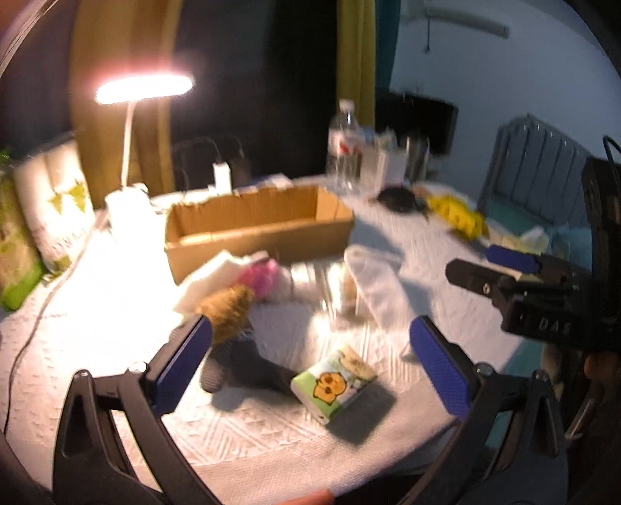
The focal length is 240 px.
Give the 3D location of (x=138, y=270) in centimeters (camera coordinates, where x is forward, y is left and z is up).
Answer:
(29.3, 25.6, -3.0)

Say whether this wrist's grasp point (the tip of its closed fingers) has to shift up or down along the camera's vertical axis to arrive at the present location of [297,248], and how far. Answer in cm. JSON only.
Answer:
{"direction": "up", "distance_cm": 3.9}

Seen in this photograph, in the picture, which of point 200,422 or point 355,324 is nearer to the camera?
point 200,422

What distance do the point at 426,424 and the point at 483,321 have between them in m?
0.18

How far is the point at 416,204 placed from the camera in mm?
525

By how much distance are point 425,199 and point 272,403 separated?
1.784ft

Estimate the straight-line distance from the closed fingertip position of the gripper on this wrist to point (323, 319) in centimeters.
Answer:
14.3

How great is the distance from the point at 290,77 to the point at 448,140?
1397 millimetres

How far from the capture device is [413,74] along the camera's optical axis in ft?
5.10

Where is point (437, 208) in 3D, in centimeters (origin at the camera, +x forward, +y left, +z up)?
(49.7, -30.5, 10.2)

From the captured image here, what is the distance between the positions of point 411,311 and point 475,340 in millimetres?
110

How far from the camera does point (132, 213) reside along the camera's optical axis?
36.1cm

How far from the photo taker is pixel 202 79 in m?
0.60

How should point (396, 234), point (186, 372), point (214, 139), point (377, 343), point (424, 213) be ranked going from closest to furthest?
1. point (186, 372)
2. point (377, 343)
3. point (396, 234)
4. point (424, 213)
5. point (214, 139)

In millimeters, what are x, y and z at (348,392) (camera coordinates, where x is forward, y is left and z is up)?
(169, -33, -116)

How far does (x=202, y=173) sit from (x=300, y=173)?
0.48 metres

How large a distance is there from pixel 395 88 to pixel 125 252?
2.15 meters

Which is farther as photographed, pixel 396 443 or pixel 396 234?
pixel 396 234

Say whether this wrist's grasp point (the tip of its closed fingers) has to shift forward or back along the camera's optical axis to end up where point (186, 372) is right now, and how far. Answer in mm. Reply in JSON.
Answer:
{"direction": "back", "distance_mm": 49}

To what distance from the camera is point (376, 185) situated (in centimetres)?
59.2

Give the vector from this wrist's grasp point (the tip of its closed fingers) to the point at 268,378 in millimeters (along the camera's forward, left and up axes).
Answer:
(59, 36, -79)

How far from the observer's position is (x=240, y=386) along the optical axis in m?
0.19

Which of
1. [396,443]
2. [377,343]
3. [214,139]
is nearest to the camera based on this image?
[396,443]

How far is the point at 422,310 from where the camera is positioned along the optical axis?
27.9 cm

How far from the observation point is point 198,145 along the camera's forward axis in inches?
27.00

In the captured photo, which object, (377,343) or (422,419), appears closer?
(422,419)

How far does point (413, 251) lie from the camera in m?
0.39
